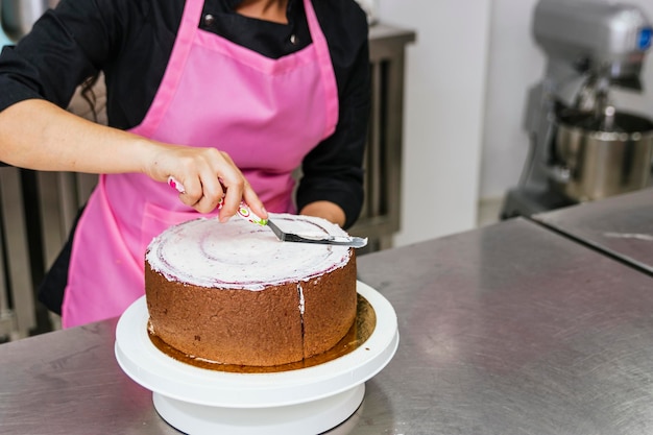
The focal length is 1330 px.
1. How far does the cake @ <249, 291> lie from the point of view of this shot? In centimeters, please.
131.7 centimeters
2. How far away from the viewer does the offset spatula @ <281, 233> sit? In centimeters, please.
143.3 centimeters
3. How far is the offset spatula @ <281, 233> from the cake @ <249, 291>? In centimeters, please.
13.2 centimeters
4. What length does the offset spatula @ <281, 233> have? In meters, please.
0.220 meters
